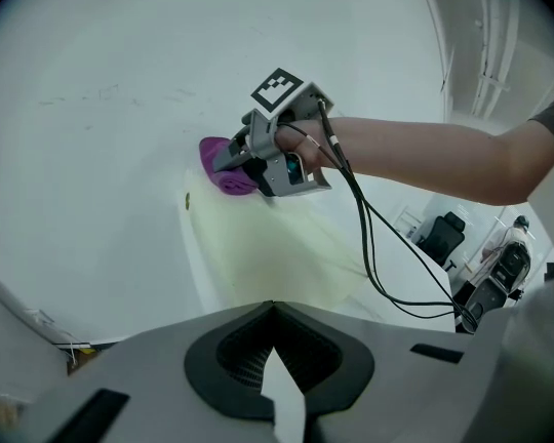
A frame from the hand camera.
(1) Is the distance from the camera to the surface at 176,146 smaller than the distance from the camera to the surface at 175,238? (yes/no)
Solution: Yes.
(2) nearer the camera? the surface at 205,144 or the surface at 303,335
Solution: Of the surface at 303,335 and the surface at 205,144, the one nearer the lens is the surface at 303,335.
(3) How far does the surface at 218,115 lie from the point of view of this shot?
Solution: Seen from the camera, the surface at 218,115 lies at a depth of 10.3 inches.
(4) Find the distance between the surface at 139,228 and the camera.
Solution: The surface at 139,228 sits 10.8 inches from the camera.
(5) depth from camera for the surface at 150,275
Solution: The surface at 150,275 is at a depth of 11.2 inches.
